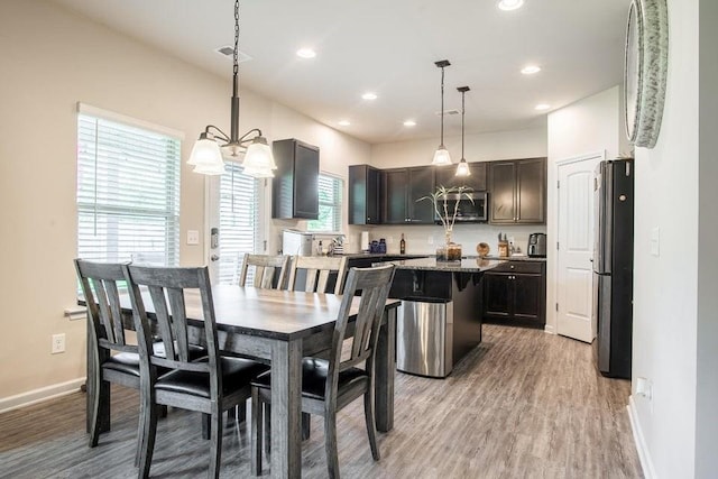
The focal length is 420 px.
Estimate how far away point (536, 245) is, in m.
5.703
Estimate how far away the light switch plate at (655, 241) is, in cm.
188.1
